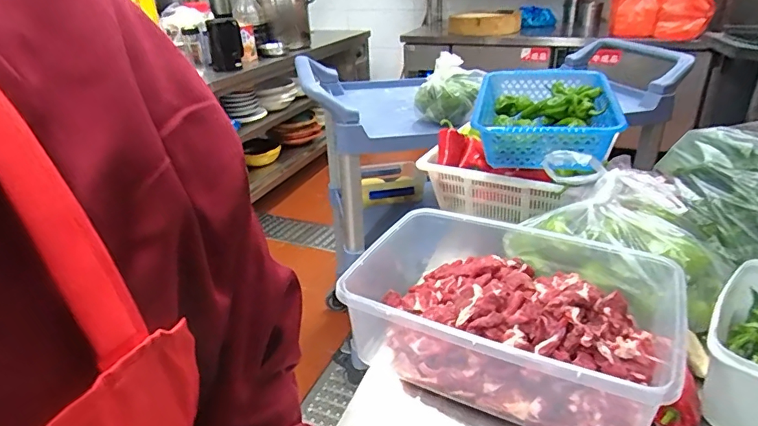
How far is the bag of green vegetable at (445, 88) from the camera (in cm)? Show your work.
Edge pixels: (461, 57), (423, 119)
True size ≈ 16.7 cm
Size in the image = √((461 - 423)² + (119 - 57)²) = 73 px
Focal length ≈ 490 px
Distance = focal length · true size / size in the image = 490 · 16.7 / 73 = 112.1 cm
